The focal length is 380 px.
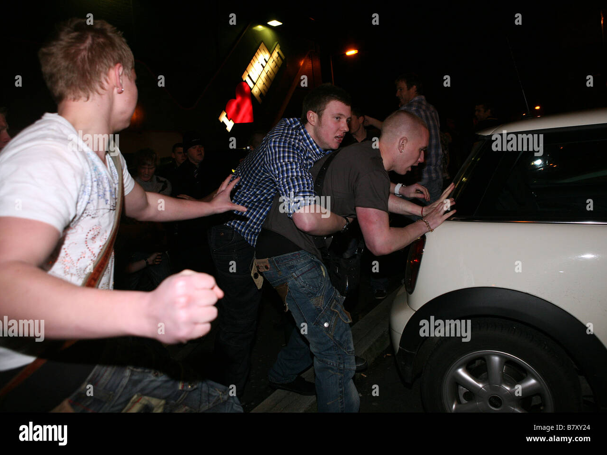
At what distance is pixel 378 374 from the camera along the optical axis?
3.31m

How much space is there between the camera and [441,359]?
2.26m

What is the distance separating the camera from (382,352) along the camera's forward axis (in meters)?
3.68

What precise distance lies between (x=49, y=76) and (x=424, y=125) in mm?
2077

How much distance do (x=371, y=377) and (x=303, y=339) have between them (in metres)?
0.88

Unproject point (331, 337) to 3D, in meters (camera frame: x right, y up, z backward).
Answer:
(0.16, -0.62, -2.15)

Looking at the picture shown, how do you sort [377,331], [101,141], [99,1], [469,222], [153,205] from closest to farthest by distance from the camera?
[101,141] < [153,205] < [469,222] < [377,331] < [99,1]

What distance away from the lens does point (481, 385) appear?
2.19 m

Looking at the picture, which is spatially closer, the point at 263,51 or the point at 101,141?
the point at 101,141

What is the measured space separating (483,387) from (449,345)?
288 mm

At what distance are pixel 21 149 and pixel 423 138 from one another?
2.09m

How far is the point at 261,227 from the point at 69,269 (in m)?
1.40

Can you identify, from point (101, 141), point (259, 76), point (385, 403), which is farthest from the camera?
point (259, 76)

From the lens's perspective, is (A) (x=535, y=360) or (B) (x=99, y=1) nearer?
(A) (x=535, y=360)

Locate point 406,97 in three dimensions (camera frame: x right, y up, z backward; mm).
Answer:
(1413, 1774, -5230)

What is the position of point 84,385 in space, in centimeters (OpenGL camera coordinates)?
(-70, -50, -122)

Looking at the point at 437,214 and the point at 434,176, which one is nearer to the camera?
the point at 437,214

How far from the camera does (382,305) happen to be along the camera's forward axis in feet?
13.9

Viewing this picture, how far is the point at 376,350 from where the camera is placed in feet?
11.8

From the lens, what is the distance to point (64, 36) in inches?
46.4

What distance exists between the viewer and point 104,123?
4.05 ft

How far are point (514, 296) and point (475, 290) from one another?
198 millimetres

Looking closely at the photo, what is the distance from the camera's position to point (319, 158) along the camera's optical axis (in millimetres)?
2482
